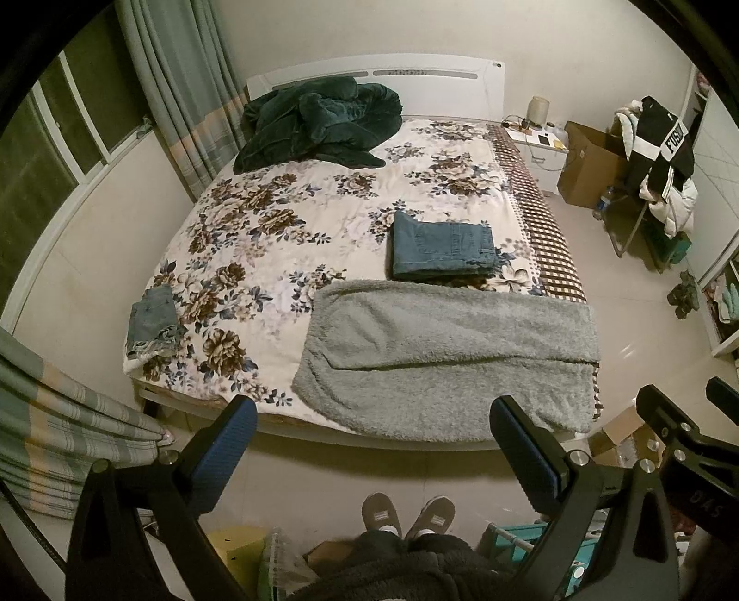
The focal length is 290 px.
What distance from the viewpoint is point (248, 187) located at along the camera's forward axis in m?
1.556

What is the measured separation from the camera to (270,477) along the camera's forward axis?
119.7 centimetres

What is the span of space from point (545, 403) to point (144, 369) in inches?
65.05

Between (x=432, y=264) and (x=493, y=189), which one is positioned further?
(x=493, y=189)

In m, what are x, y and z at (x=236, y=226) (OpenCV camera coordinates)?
(-0.697, -0.394, 1.352)

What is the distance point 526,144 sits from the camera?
1784 mm

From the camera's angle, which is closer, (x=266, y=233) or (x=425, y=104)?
(x=266, y=233)

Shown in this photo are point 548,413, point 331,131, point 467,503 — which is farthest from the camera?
point 331,131

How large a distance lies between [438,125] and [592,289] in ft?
5.368

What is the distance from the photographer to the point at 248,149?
1.627 m

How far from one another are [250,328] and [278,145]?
1.218 m

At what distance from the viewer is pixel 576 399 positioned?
73.3cm

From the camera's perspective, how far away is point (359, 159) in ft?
5.002

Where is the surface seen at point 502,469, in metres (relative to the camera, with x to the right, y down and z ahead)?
(0.655, 0.816, 1.109)

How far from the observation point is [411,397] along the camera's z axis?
2.734 ft

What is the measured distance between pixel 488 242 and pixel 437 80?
5.325 ft

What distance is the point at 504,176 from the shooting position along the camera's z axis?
1.405 m

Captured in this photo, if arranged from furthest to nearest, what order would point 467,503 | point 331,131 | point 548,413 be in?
point 331,131 > point 467,503 > point 548,413

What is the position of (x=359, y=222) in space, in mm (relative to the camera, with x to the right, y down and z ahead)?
(-44, -347, 1242)

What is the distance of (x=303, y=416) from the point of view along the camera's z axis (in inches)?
32.96

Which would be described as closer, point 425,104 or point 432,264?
point 432,264

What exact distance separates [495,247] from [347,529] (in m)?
1.449

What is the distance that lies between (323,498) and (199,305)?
1.086m
